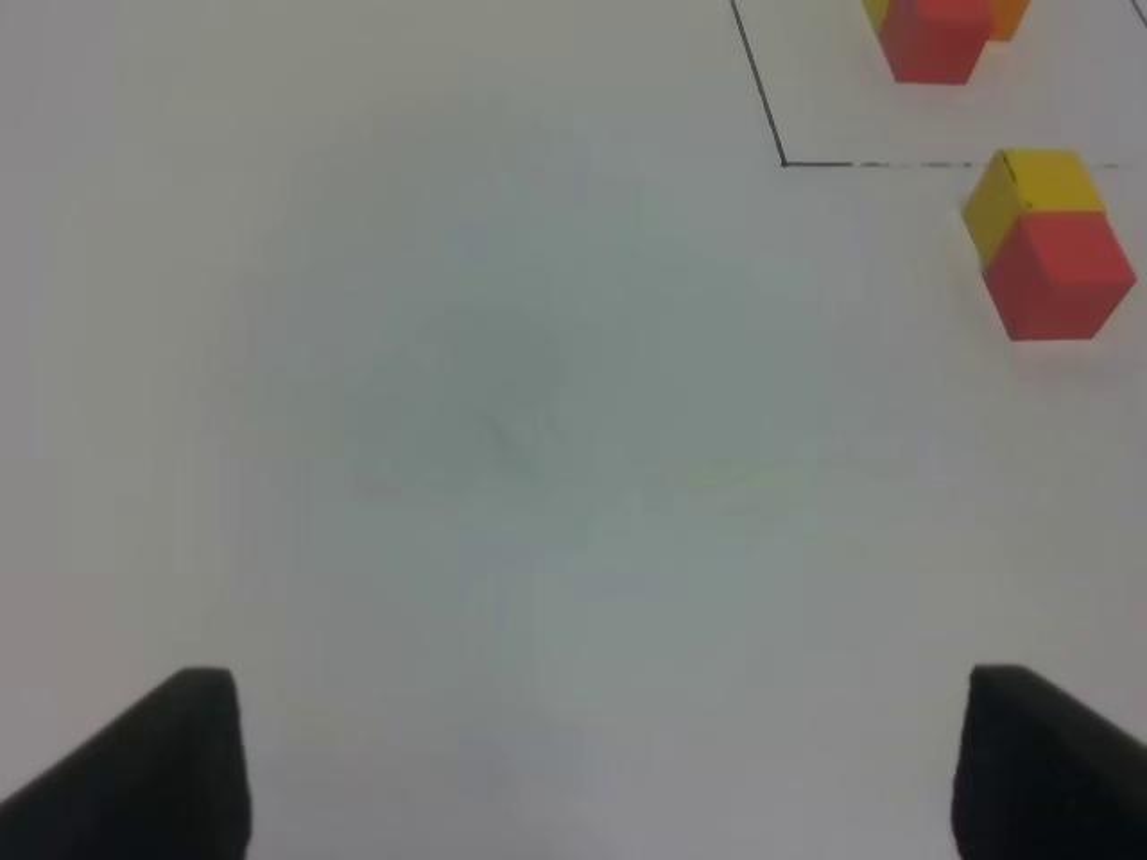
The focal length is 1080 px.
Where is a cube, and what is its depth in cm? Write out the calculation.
Pixel: (1061, 273)
Opposite edges: (1060, 214), (1060, 339)
Size in the image = 339 - 214 = 125 px
True size ~ 5.3 cm
Distance from the camera = focal length * true size / size in the image = 1080 * 5.3 / 125 = 45.8 cm
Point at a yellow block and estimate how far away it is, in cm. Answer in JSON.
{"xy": [1026, 180], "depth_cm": 47.4}
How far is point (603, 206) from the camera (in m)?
0.495
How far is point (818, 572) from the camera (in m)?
0.399
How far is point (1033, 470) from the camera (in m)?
0.435
